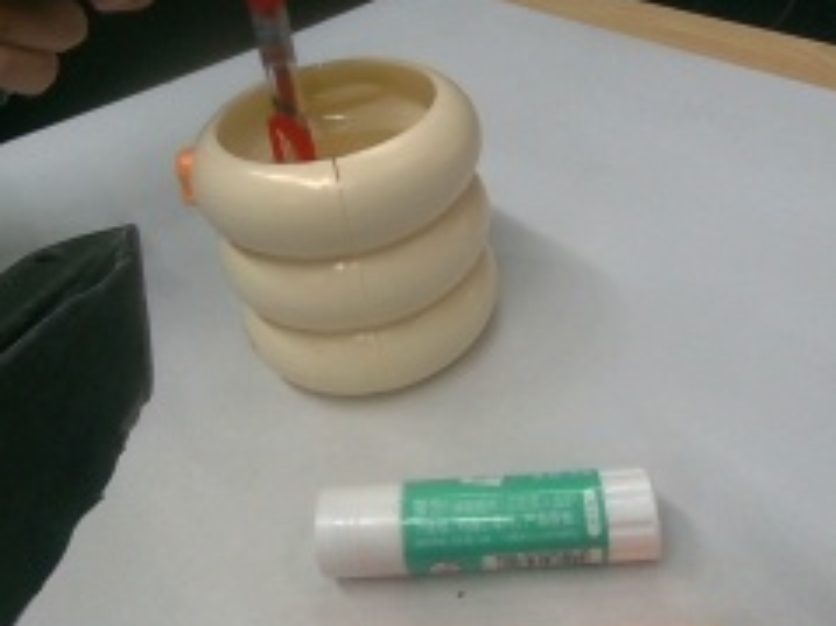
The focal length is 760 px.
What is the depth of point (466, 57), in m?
0.530
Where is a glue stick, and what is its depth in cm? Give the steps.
Position in the image: (571, 519)
Opposite edges: (315, 533), (657, 513)
Size in pixels = sqrt((657 - 315)^2 + (533 - 513)^2) = 343 px
True size ≈ 9.5 cm
Depth = focal length * true size / size in pixels = 760 * 9.5 / 343 = 21.0 cm
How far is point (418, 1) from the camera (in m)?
0.640
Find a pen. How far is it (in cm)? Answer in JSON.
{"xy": [292, 138], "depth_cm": 27.1}
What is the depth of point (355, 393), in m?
0.274
